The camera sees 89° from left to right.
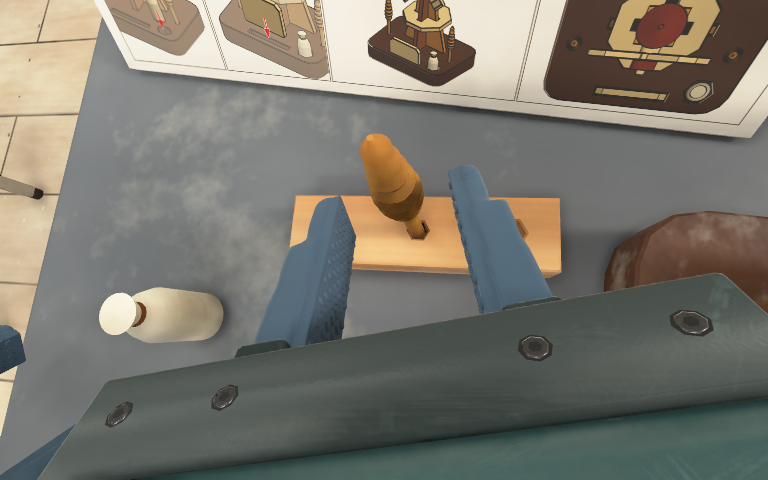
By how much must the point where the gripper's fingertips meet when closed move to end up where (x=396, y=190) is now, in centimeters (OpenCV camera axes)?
(-0.1, -0.4, -1.3)

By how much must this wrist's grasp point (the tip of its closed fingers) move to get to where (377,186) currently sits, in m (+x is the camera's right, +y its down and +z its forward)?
(-0.008, -0.005, -0.016)

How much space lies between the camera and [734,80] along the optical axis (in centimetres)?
20.3

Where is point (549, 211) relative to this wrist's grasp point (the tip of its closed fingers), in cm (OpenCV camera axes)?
(8.2, -0.1, 5.8)

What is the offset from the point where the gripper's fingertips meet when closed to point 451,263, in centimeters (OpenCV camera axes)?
(3.1, 2.6, 6.0)

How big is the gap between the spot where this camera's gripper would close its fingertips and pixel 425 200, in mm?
73

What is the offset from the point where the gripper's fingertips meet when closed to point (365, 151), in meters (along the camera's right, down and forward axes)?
(-0.011, -0.013, -0.034)

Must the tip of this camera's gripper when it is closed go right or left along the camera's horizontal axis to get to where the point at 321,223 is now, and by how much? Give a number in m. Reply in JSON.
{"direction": "left", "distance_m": 0.027}

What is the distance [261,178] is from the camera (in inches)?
10.75

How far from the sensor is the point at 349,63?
254 millimetres

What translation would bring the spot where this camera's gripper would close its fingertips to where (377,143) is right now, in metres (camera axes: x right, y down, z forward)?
(-0.008, -0.015, -0.036)

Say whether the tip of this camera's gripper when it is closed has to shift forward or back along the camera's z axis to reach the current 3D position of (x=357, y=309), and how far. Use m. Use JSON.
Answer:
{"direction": "forward", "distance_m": 0.091}

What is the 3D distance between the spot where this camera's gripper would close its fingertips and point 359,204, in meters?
0.079

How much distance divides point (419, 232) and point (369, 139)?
0.104 m

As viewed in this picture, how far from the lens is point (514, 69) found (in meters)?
0.228

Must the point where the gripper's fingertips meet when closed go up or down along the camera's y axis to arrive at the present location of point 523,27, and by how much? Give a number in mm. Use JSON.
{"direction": "up", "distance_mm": 100}

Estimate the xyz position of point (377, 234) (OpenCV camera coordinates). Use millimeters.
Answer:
(-4, -3, 223)

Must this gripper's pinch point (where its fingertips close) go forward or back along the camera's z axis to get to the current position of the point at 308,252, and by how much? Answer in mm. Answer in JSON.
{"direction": "back", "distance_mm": 32}

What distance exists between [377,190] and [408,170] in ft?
0.042
